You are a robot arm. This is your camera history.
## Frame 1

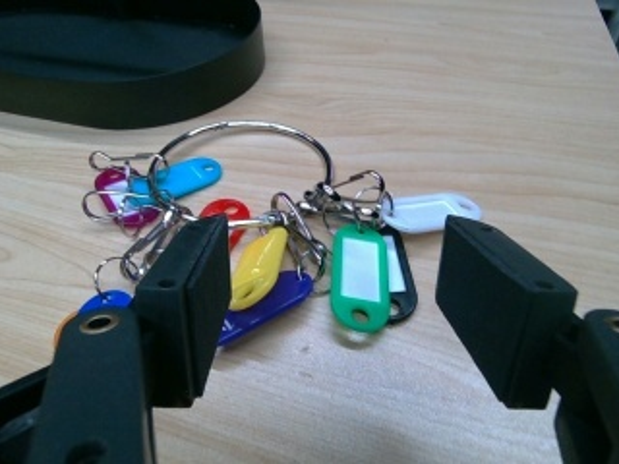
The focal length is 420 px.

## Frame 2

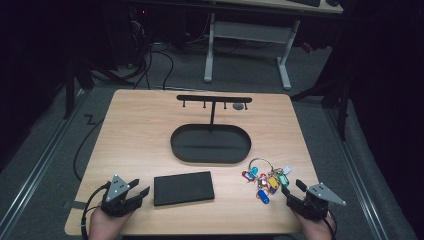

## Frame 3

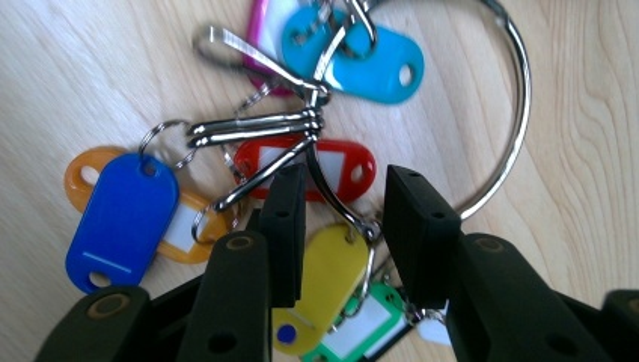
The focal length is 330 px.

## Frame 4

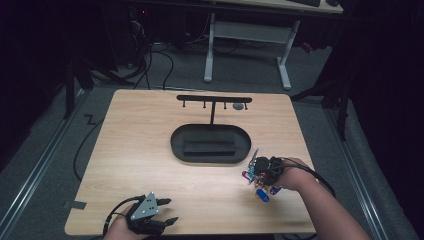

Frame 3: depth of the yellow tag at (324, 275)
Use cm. approximately 11 centimetres
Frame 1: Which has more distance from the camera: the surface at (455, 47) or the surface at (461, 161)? the surface at (455, 47)
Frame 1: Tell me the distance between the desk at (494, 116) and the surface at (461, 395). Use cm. approximately 17 centimetres
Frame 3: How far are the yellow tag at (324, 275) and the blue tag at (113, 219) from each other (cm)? approximately 7 centimetres
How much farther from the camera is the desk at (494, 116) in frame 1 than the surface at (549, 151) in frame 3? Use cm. 11 centimetres
